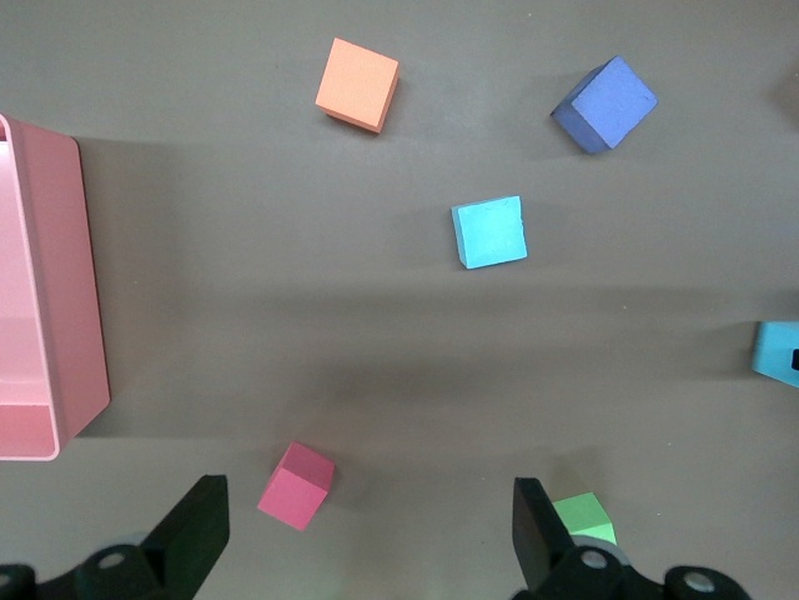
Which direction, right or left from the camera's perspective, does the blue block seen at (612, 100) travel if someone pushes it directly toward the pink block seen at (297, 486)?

left

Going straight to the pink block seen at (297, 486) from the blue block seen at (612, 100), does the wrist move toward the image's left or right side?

left

